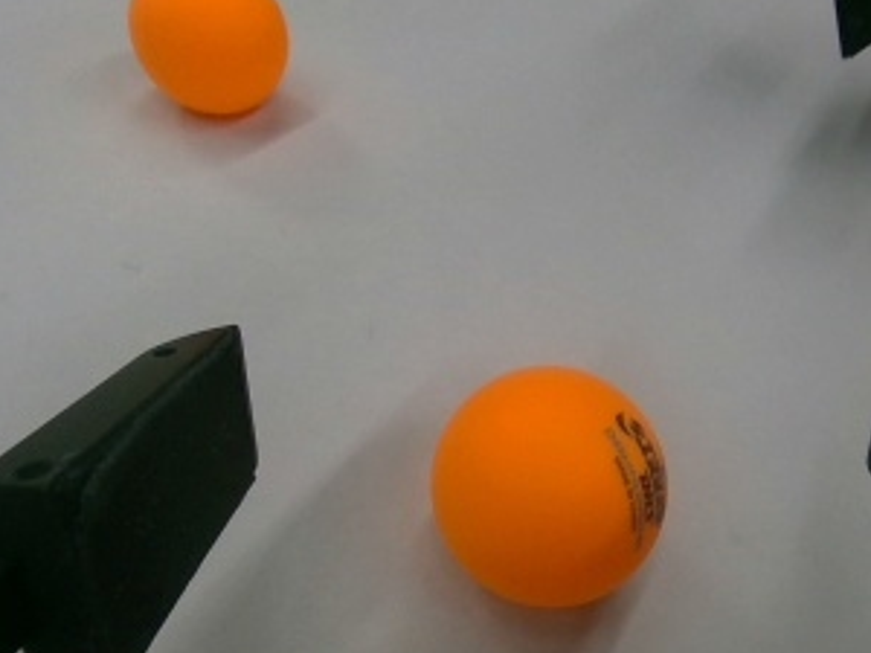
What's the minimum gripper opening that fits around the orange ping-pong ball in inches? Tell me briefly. Maybe 1.5 in.
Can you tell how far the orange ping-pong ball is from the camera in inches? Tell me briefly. Estimated at 3.6 in.
